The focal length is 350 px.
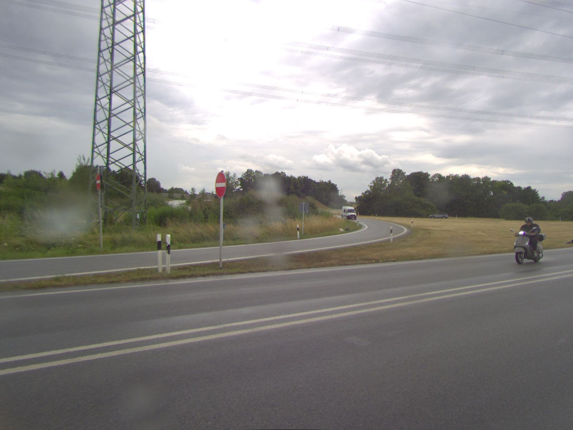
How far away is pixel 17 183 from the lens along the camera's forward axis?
46.5 meters

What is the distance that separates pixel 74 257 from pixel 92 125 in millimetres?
13958

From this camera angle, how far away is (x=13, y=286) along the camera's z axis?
7217 millimetres

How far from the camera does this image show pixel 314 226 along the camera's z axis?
36.9 metres

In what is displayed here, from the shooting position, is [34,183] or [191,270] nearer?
[191,270]

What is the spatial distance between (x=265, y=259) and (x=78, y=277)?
6.01 metres

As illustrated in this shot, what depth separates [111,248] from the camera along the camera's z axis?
54.4ft

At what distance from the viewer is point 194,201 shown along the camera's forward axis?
31825 millimetres

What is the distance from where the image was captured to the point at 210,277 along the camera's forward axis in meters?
8.72

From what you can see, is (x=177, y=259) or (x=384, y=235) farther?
(x=384, y=235)

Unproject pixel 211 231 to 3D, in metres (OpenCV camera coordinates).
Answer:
(-5.20, 1.09, 24.54)

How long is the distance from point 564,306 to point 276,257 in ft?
29.0

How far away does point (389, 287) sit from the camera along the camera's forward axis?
25.6 feet

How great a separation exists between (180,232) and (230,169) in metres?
13.7

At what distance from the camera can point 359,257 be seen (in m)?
14.0

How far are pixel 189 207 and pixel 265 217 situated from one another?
7.71 meters

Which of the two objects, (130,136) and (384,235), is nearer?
(130,136)

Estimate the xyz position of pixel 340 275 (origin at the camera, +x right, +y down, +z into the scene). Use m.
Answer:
(1.45, 1.56, 9.49)

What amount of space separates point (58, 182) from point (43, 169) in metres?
2.94

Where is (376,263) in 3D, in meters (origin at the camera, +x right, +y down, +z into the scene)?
(2.91, 1.52, 11.40)

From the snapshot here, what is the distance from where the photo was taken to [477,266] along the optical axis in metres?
10.9

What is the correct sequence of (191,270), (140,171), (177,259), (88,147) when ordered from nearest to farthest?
(191,270), (177,259), (88,147), (140,171)

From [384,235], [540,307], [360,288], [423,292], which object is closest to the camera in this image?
[540,307]
